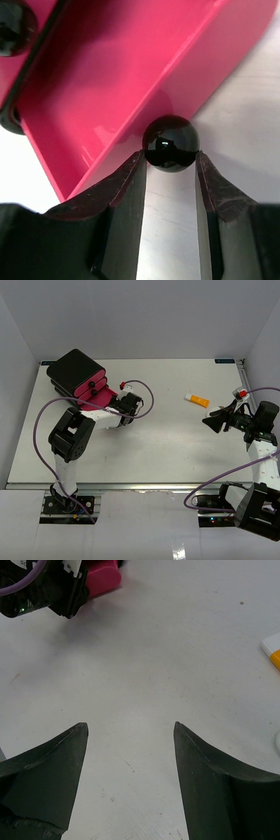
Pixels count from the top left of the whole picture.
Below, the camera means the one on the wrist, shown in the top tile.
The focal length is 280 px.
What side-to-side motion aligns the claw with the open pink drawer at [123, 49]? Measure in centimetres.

3.7cm left

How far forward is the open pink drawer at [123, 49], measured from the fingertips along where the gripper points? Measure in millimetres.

89mm

